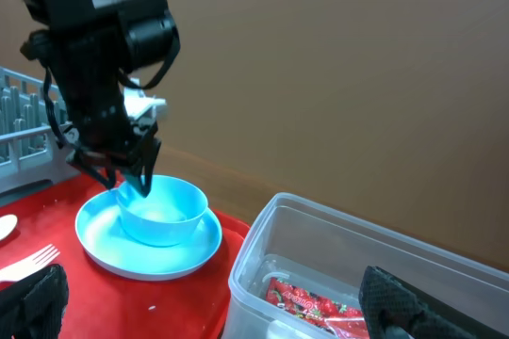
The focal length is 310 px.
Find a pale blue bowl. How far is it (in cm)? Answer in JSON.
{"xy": [165, 224], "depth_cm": 34.8}
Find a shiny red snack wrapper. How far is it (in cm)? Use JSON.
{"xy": [335, 316], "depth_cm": 31.9}
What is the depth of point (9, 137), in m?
0.357
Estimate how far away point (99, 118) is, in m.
0.293
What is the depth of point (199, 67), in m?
0.612
